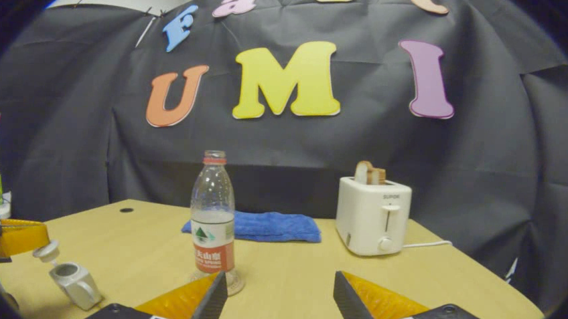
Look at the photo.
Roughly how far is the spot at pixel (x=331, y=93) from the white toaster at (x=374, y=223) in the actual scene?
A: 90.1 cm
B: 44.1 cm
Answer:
B
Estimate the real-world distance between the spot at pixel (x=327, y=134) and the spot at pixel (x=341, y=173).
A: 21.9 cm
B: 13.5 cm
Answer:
B
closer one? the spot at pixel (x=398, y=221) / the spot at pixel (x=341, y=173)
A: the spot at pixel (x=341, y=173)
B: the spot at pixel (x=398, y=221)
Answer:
B
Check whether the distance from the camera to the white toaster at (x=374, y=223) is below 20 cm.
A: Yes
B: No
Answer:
B
